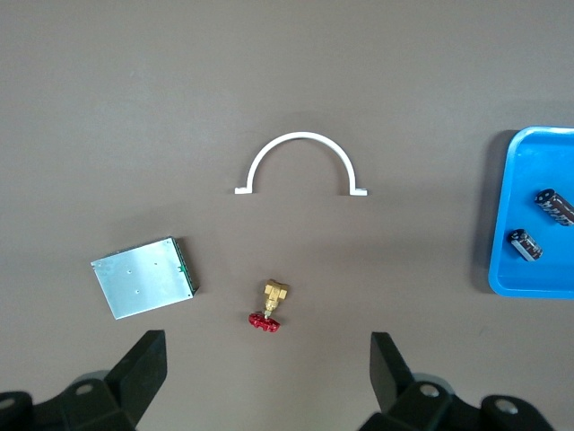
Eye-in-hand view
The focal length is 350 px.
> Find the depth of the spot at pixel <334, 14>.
49.8 cm.
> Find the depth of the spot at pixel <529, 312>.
58.6 cm.
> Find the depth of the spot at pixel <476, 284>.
57.5 cm.
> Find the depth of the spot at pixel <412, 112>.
52.5 cm.
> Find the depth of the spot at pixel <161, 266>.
52.2 cm.
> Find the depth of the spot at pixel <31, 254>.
55.2 cm.
